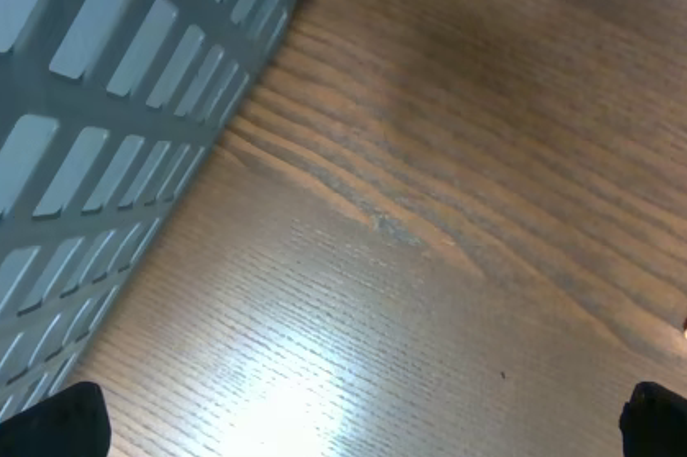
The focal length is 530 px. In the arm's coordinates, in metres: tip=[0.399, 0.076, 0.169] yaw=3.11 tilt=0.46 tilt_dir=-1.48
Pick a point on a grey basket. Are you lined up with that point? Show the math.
Grey basket: at (51, 53)
Where the gripper would land: (377, 292)
Offset right in the image ≈ -0.060 m
Offset up in the image ≈ 0.067 m
Image right, in the arm's axes = (cos(yaw), sin(yaw)) = (cos(3.11), sin(3.11)) = (-1.000, 0.032)
Image up, in the arm's axes = (-sin(yaw), cos(yaw)) = (-0.032, -1.000)
Move = offset right · image right + offset up · image up = -0.060 · (-1.000, 0.032) + 0.067 · (-0.032, -1.000) = (0.058, -0.069) m
Target = tip + move = (0.399, 0.076) + (0.058, -0.069) = (0.457, 0.007) m
Distance to move = √(0.058² + (-0.069)²) = 0.090 m
Lined up (within 0.02 m)? 0.090 ≥ 0.02, so no
